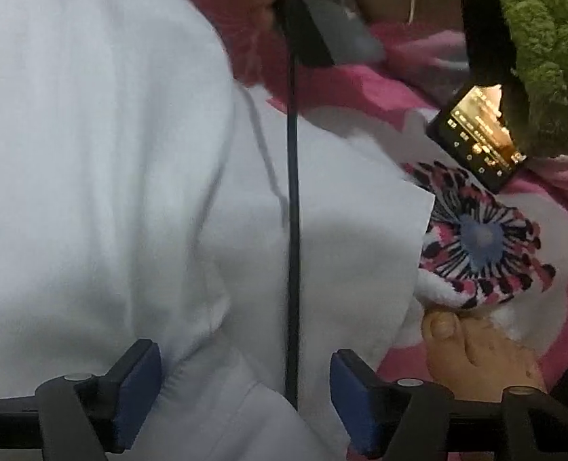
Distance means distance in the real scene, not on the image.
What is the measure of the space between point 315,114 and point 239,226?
0.12m

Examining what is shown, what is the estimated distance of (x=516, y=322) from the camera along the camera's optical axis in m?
0.27

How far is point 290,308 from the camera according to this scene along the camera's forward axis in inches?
7.10

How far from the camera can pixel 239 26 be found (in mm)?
302

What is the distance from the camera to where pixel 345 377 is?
122 mm

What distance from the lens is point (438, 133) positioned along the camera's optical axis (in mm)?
333

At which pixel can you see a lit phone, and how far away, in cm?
(478,140), 33.1 cm

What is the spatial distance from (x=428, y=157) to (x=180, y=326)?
8.15 inches

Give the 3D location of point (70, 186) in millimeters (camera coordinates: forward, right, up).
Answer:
(154, -67, 14)

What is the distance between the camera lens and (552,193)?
1.177 ft

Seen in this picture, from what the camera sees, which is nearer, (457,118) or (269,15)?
(269,15)

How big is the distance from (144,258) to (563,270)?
26.8 centimetres

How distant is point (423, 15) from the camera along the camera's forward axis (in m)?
0.22

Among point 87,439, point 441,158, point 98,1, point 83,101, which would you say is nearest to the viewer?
point 87,439

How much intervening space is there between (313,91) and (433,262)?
118 millimetres

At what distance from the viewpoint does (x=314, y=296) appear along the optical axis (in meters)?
0.19

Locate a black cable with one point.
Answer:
[293, 235]

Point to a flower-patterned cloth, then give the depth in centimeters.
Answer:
(482, 242), 28.0 centimeters

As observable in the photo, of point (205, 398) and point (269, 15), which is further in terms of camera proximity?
point (269, 15)

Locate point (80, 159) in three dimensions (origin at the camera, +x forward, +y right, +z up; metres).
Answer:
(0.161, -0.067, 0.024)
